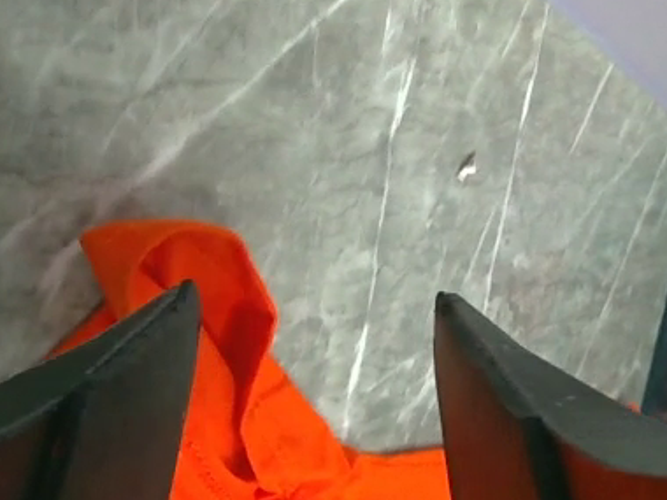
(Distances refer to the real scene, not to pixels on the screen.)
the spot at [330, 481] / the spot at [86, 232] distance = 5.5 inches
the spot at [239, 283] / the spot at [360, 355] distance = 4.2 inches
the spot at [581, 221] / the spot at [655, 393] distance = 11.3 inches
